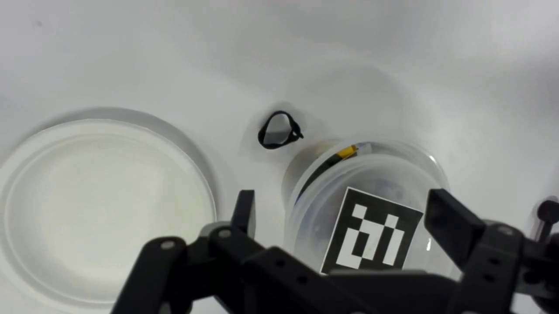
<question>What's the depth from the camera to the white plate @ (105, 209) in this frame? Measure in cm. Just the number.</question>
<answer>23.2</answer>
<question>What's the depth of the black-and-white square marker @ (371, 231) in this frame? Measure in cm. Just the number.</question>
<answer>20.5</answer>
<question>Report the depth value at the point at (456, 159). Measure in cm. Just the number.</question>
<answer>30.1</answer>
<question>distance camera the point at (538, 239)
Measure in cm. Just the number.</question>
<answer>33.9</answer>
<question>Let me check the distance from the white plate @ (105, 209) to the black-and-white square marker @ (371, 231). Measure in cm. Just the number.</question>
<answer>18.7</answer>
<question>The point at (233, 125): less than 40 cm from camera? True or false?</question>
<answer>true</answer>
